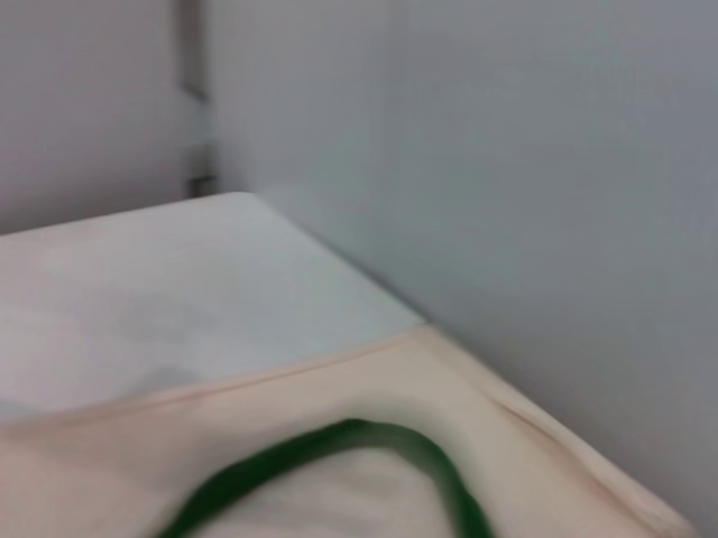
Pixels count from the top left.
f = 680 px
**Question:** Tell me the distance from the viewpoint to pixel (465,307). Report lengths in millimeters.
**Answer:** Roughly 533 mm.

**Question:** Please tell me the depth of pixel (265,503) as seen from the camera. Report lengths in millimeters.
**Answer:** Roughly 383 mm.

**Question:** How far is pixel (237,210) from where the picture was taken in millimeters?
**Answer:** Roughly 761 mm.

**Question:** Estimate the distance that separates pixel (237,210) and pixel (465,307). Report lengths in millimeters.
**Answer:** Roughly 332 mm.

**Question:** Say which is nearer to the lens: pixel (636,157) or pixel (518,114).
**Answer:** Pixel (636,157).

